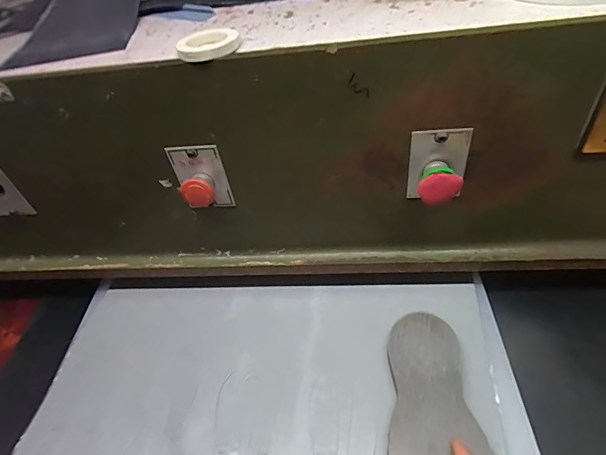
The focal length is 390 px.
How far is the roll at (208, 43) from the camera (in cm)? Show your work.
Opposite edges: (175, 52), (241, 38)
Physical span ~ 6.4 cm
Apparent span = sqrt((241 - 175)**2 + (52 - 38)**2) = 67 px
Depth = focal length * physical span / apparent span = 390 * 6.4 / 67 = 37.3 cm
